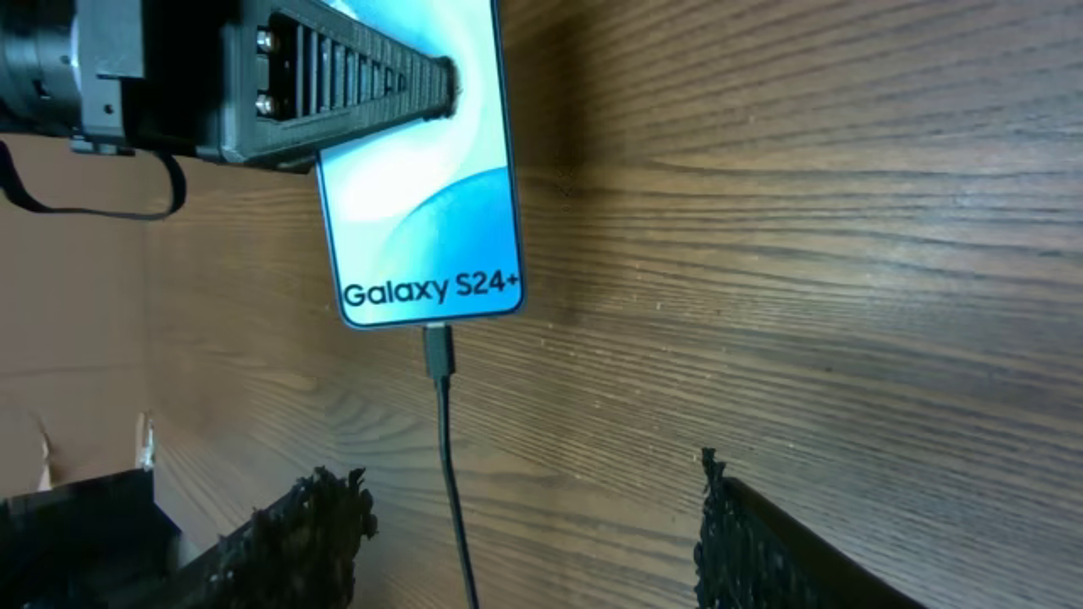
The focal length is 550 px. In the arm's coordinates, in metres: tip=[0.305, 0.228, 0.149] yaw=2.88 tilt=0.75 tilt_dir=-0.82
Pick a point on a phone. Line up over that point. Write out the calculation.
Phone: at (418, 197)
Spot straight below the gripper: (787, 372)
Error right in the picture ≈ -0.108 m
Error up in the picture ≈ 0.068 m
Picture right, in the arm's axes = (cos(yaw), sin(yaw)) = (cos(2.88), sin(2.88)) = (-0.966, 0.259)
Picture up, in the arm's axes = (-sin(yaw), cos(yaw)) = (-0.259, -0.966)
Move = error right × picture right + error up × picture up = -0.108 × (-0.966, 0.259) + 0.068 × (-0.259, -0.966) = (0.087, -0.094) m
Target = tip + move = (0.305, 0.228) + (0.087, -0.094) = (0.392, 0.134) m
Distance to move = √(0.087² + (-0.094)²) = 0.128 m
Lined up before the move (within 0.02 m)? 0.128 ≥ 0.02, so no
